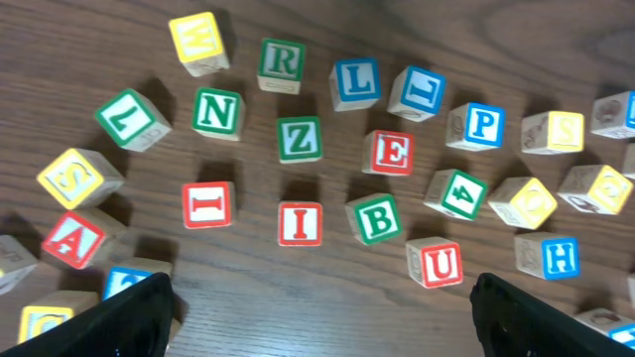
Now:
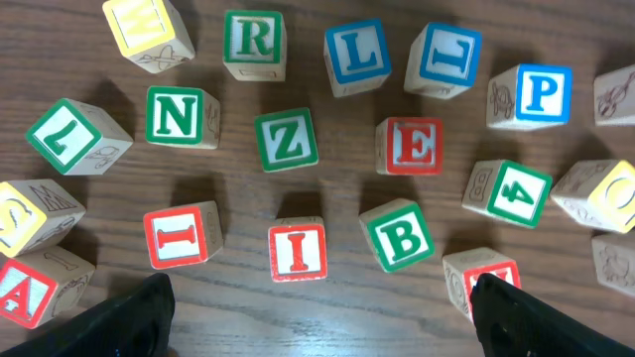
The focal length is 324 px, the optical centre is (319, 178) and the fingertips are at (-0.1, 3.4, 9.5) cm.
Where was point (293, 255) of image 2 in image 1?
[296, 226]
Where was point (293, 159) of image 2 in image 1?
[303, 153]
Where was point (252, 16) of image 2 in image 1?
[283, 44]
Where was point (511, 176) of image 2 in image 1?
[459, 181]
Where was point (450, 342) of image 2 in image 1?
[407, 309]
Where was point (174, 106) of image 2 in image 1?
[217, 103]
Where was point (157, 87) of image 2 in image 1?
[204, 88]
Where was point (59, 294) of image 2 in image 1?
[103, 243]
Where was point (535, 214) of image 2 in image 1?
[474, 210]
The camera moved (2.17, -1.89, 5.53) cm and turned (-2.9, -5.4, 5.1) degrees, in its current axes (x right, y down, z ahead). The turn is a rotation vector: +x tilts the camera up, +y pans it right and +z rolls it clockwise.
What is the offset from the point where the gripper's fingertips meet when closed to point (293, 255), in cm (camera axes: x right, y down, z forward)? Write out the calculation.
In image 1: (296, 226)
Lens distortion: small
Corrected for the turn = (296, 226) rotated by (2.9, 5.4, -5.1) degrees = (330, 210)
Shift in y = 210 − 255 = -45 px
Pixels from centre = 210 − 178 = 32 px
Depth = (focal length × move down − pixels from centre × move ahead) / shift = (324 × (-1.89) − 32 × 5.53) / (-45) = (-612.36 − 176.96) / (-45) = -789.32 / (-45) = 17.5 cm
Right of the camera = (x − centre x) × depth / focal length = (293 − 319) × 17.5 / 324 = -1.4 cm
Down from the camera = (y − centre y) × depth / focal length = (255 − 178) × 17.5 / 324 = 4.2 cm
Offset = (right, down, depth) − fingertips = (-1.4, 4.2, 17.5) − (-0.1, 3.4, 9.5) = (-1.3, 0.8, 8.0) cm
Between the fingers? no
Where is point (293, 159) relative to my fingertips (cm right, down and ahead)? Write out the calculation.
In image 1: (303, 153)
Lens distortion: small
Corrected for the turn = (303, 153) rotated by (2.9, 5.4, -5.1) degrees = (331, 137)
Shift in x = 331 − 293 = 38 px
Pixels from centre = 331 − 319 = 12 px
Depth = (focal length × move right − pixels from centre × move ahead) / shift = (324 × 2.17 − 12 × 5.53) / 38 = (703.08 − 66.36) / 38 = 636.72 / 38 = 16.8 cm
Right of the camera = (x − centre x) × depth / focal length = (293 − 319) × 16.8 / 324 = -1.3 cm
Down from the camera = (y − centre y) × depth / focal length = (159 − 178) × 16.8 / 324 = -1.0 cm
Offset = (right, down, depth) − fingertips = (-1.3, -1.0, 16.8) − (-0.1, 3.4, 9.5) = (-1.2, -4.4, 7.3) cm
Between the fingers? no
